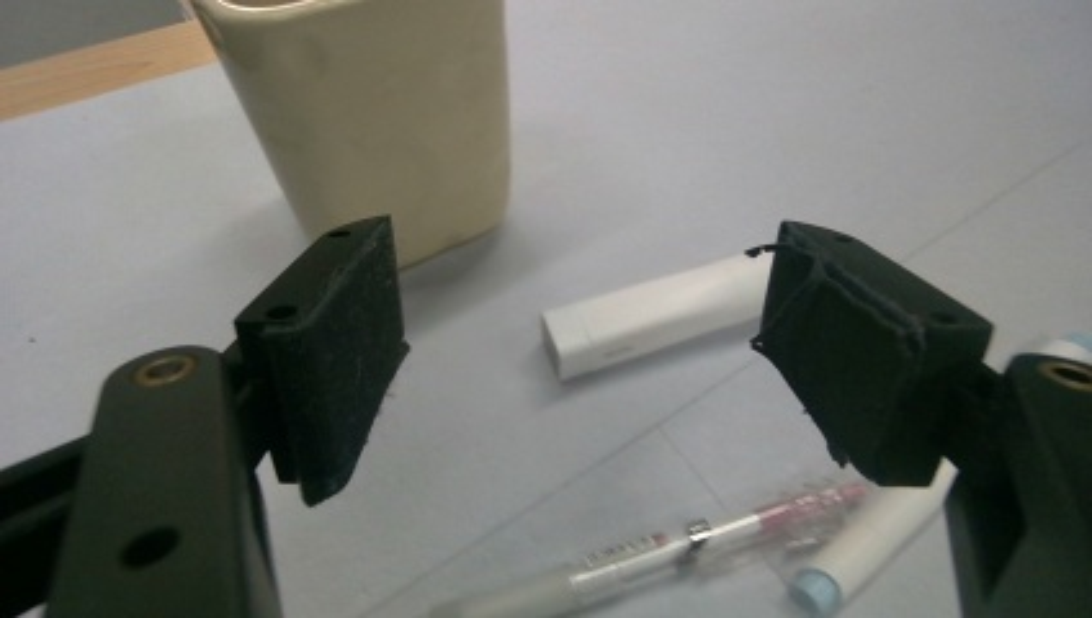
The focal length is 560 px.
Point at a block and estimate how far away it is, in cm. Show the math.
Pixel: (650, 315)
Edges: (652, 278), (673, 344)
Size in the image = √((673 − 652)² + (344 − 278)²) = 69 px
Real size ≈ 2.4 cm
Distance = focal length × real size / size in the image = 560 × 2.4 / 69 = 19.5 cm
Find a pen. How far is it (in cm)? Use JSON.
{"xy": [683, 542], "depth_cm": 16.3}
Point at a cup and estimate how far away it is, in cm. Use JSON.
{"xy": [390, 117], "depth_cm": 16.5}
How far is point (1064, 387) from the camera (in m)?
0.069
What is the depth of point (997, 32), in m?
0.335
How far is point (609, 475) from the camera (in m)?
0.176
